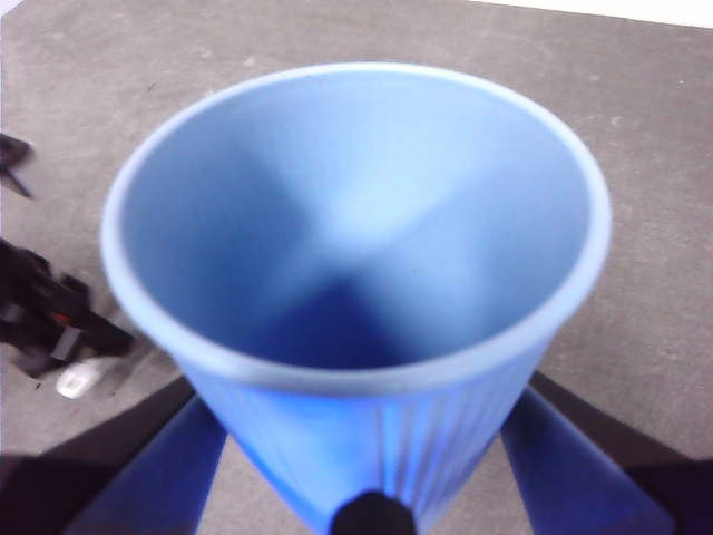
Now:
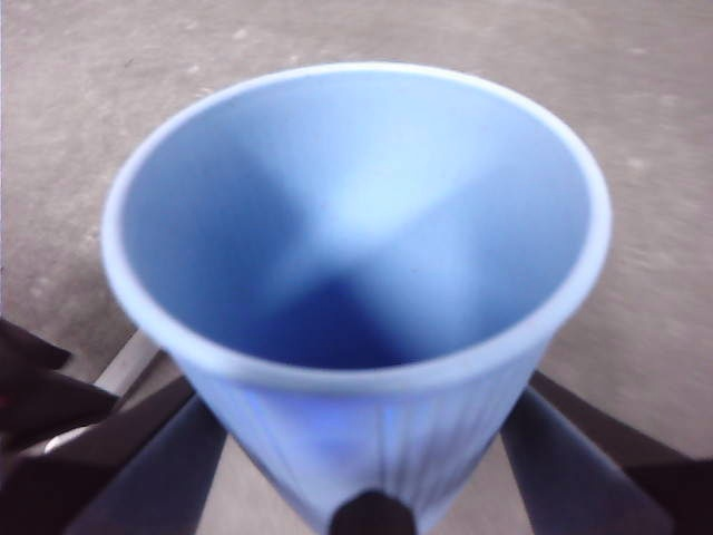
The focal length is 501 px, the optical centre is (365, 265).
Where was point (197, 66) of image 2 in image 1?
[212, 90]
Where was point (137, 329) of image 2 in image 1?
hidden
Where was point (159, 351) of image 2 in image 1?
hidden
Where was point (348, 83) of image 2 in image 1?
moved
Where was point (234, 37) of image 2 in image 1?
[244, 64]
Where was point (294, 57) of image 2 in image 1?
hidden
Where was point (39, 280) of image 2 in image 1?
[81, 272]
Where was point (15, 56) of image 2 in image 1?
[49, 80]
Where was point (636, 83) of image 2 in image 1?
[591, 104]
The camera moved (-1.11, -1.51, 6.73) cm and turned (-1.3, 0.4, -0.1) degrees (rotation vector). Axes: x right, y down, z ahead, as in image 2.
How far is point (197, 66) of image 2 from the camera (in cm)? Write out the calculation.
Same point in image 1: (212, 90)
Lens distortion: small
With the camera's turn undone = (212, 90) rotated by (1.3, -0.4, 0.1) degrees = (207, 76)
Shift in x = 207 - 197 = 10 px
Pixels from centre = 207 - 365 = -158 px
Depth = (focal length * move right - pixels from centre * move ahead) / shift = (501 * (-1.11) - (-158) * 6.73) / 10 = (-556.11 - (-1063.34)) / 10 = 507.23 / 10 = 50.7 cm
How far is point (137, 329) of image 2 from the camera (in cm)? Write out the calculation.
Same point in image 1: hidden, so can't triangulate
Depth ~ 34.5 cm
